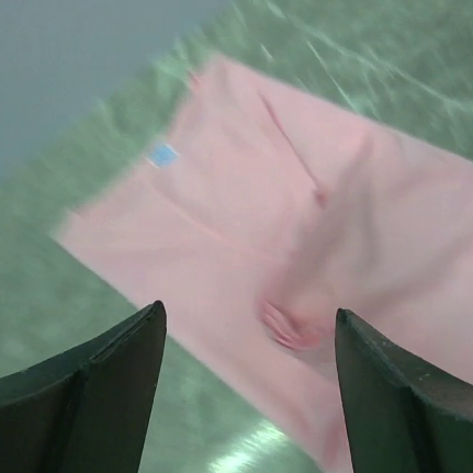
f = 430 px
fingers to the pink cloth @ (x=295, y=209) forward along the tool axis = 179 mm
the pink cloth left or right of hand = right
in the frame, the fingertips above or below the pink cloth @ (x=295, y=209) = below
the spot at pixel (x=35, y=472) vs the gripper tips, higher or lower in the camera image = lower
